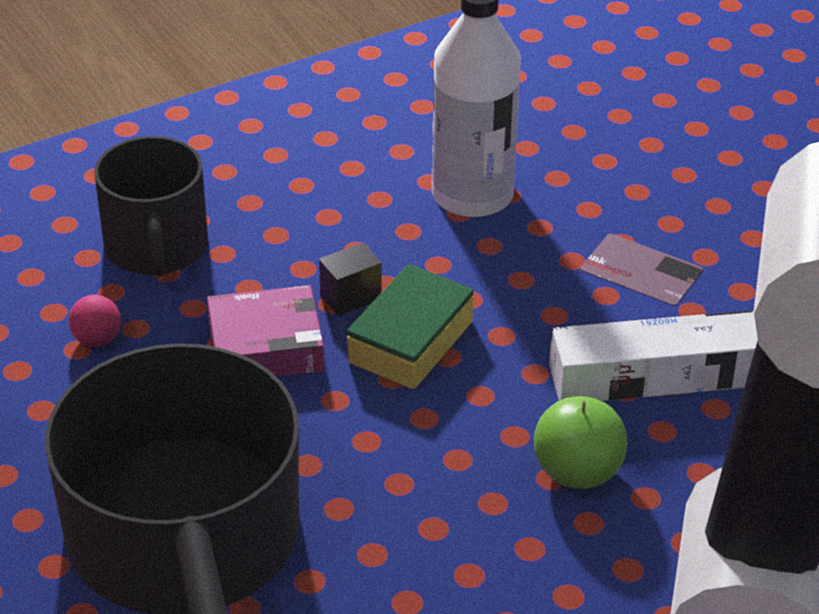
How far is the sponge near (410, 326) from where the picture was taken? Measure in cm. 147
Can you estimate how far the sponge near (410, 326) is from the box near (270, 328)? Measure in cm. 11
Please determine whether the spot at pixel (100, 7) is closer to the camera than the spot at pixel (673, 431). no
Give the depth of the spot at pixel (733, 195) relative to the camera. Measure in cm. 165
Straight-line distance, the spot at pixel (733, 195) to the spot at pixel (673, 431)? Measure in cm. 29
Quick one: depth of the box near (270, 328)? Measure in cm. 148
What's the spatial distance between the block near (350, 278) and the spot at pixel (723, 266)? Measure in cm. 31
